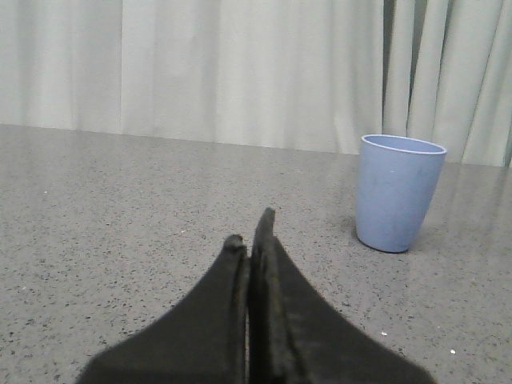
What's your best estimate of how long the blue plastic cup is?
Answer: 12.3 centimeters
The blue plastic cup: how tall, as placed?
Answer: 10.5 centimeters
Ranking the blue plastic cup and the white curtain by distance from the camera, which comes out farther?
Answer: The white curtain
